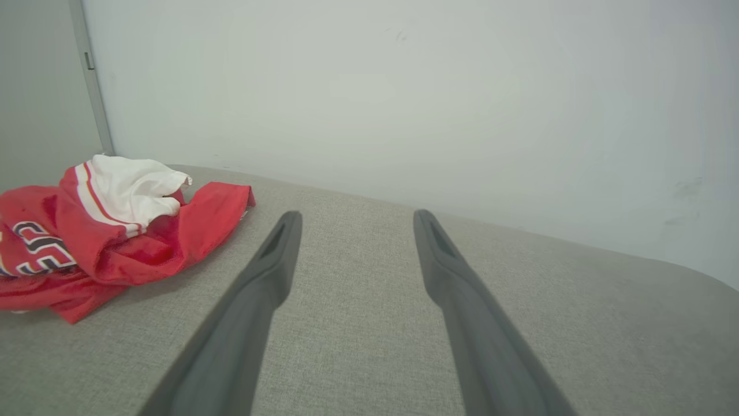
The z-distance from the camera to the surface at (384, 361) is 0.225 m.
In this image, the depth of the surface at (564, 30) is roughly 0.507 m.
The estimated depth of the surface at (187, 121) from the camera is 0.649 m.
